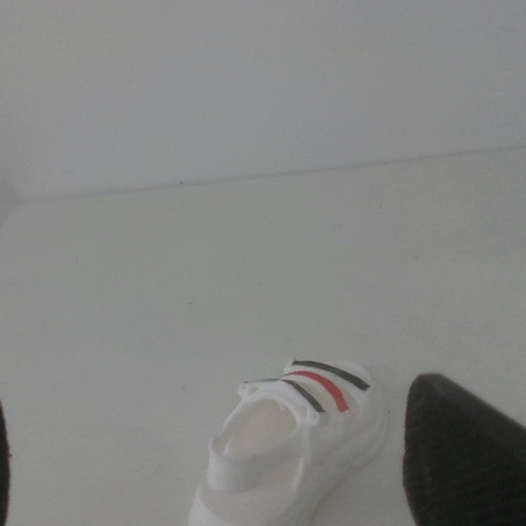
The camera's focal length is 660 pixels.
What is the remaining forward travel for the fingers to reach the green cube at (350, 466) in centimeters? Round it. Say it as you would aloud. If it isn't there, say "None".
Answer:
None
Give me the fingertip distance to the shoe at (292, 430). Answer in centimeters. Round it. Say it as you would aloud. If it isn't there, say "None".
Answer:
eighteen centimetres
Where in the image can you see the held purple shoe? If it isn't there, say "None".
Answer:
None
